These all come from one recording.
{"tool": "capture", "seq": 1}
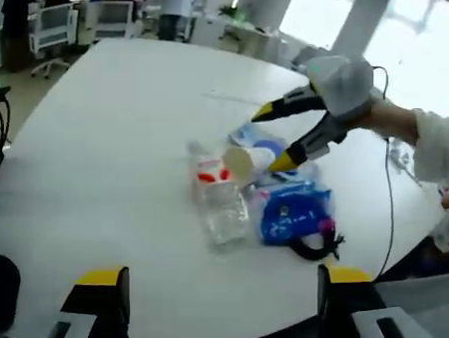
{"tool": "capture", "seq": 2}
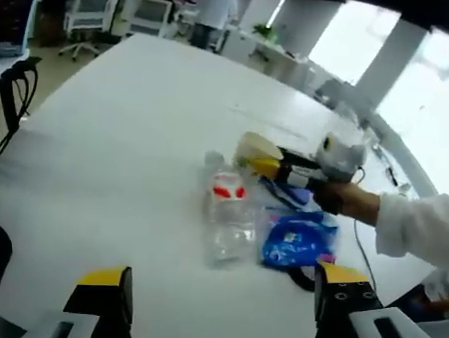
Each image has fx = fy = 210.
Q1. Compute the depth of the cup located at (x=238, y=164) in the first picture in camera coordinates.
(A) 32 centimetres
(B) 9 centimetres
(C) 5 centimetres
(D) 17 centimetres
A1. A

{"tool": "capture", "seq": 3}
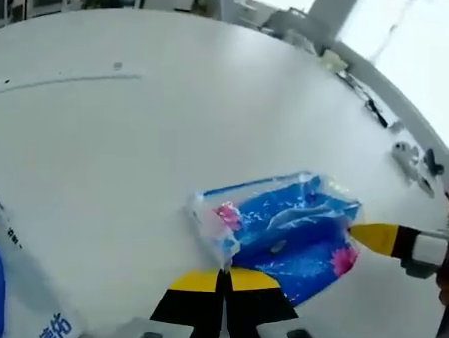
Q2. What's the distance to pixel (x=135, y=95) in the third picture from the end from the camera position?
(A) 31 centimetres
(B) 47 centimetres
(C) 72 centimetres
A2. B

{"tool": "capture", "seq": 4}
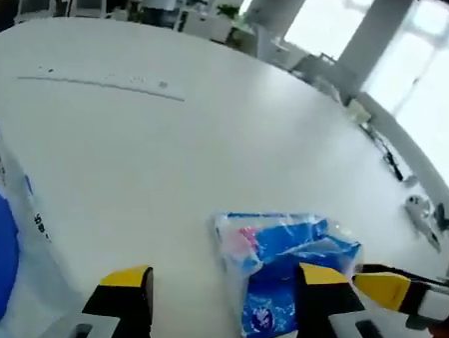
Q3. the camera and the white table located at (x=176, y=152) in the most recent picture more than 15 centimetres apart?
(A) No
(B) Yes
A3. B

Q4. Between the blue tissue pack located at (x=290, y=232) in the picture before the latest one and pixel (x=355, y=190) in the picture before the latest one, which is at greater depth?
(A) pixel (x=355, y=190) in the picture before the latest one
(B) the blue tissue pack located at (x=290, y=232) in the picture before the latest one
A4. A

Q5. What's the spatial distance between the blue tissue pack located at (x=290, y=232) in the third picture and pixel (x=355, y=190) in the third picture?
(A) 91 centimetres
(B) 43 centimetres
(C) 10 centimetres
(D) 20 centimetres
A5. D

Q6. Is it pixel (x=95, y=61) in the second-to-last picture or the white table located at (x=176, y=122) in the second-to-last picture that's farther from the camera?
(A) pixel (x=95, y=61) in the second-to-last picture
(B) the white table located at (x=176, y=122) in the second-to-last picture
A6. A

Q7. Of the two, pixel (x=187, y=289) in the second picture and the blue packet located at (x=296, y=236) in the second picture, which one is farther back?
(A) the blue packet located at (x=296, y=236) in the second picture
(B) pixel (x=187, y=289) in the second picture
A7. A

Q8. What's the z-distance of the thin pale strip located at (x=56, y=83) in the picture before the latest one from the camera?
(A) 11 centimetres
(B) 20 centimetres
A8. B

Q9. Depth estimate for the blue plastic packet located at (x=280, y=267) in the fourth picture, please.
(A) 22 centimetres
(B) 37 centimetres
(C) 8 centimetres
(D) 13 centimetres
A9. D

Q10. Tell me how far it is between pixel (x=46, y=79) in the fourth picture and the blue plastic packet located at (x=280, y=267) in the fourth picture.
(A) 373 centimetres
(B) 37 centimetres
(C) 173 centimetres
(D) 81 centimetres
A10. B

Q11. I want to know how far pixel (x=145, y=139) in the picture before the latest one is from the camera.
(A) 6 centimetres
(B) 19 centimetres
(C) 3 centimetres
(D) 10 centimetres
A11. B

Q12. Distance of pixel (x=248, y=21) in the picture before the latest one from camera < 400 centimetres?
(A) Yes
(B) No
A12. A

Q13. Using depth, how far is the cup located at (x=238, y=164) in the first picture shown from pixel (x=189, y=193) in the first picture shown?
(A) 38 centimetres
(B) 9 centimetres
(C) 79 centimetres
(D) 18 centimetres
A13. B

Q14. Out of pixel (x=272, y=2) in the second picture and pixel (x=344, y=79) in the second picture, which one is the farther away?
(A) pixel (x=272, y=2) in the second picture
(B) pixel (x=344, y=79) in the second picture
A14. A

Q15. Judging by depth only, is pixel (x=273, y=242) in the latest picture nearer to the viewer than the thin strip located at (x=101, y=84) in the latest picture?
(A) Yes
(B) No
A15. A

